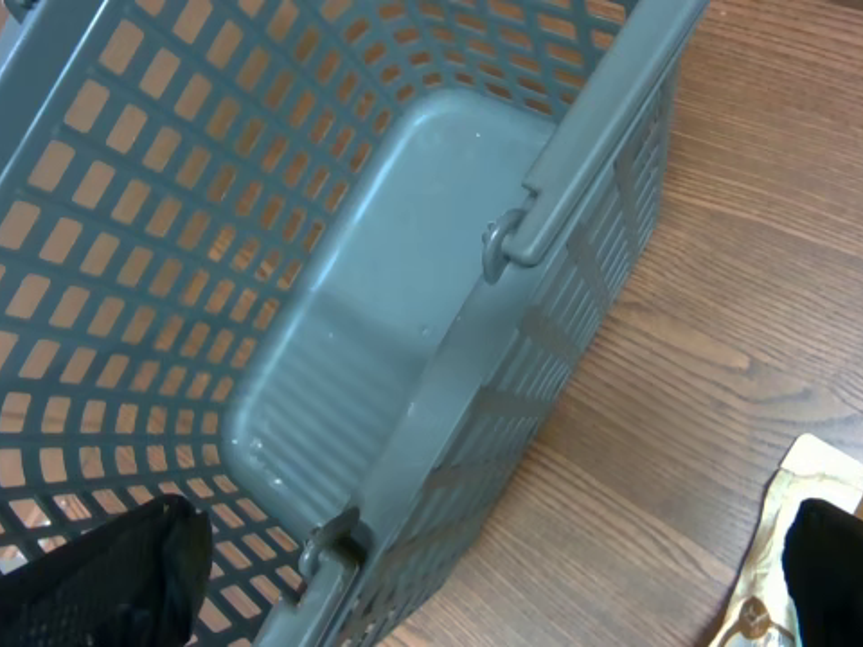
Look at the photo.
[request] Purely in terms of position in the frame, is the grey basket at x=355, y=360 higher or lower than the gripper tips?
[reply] The grey basket at x=355, y=360 is higher in the frame.
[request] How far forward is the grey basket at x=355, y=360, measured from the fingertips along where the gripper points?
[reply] The grey basket at x=355, y=360 lies ahead of the gripper tips, along the gripper axis, by 332 millimetres.
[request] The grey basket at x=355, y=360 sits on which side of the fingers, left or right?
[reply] Relative to the end effector, the grey basket at x=355, y=360 falls on the left.
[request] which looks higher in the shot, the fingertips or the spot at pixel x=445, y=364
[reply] The spot at pixel x=445, y=364 is higher in the shot.
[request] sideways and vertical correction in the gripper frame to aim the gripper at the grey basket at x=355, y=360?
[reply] To line the gripper up with the grey basket at x=355, y=360 in its own frame, it should move 100 millimetres left and 156 millimetres down.
